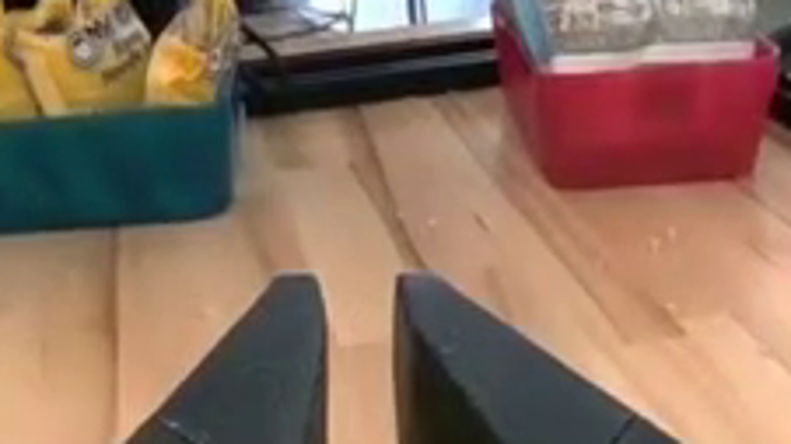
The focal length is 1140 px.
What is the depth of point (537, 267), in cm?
51.3
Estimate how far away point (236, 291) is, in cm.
52.1
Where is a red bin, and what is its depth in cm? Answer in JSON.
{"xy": [656, 120], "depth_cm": 59.5}
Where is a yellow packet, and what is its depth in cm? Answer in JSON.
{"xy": [85, 50], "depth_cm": 61.2}
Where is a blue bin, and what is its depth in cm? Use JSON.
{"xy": [124, 166], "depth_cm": 60.8}
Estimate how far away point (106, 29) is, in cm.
61.9
